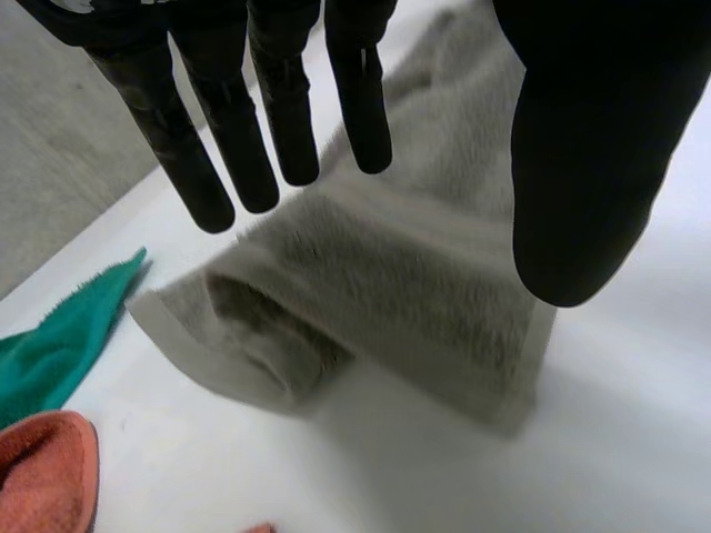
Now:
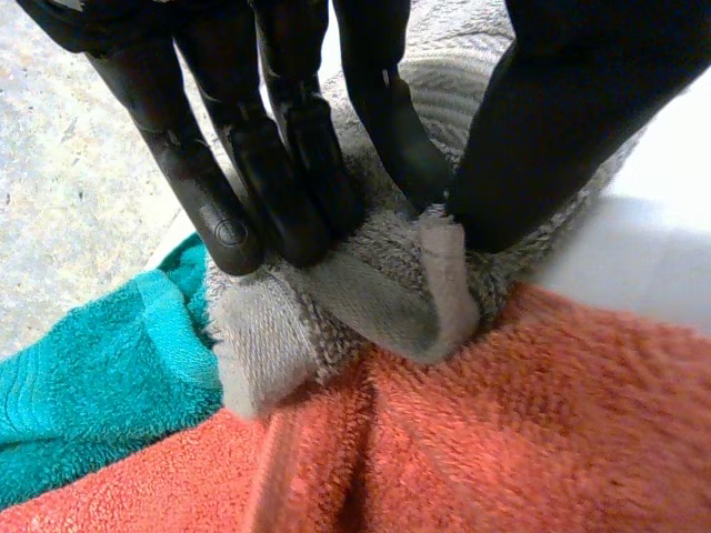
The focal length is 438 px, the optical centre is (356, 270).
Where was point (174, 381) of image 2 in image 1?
out of view
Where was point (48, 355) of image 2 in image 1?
out of view
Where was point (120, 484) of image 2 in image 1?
out of view
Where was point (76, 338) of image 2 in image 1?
out of view
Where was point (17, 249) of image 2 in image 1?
out of view
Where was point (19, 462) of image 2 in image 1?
out of view
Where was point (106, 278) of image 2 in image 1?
out of view
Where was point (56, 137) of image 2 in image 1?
out of view
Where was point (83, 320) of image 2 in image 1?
out of view
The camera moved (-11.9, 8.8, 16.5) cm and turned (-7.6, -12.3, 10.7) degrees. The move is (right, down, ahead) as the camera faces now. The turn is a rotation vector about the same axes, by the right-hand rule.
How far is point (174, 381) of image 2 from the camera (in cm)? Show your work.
Match in image 1: out of view, so can't triangulate
Depth ~ 15.7 cm
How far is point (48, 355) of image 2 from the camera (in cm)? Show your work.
Match in image 1: out of view, so can't triangulate
Depth ~ 20.5 cm
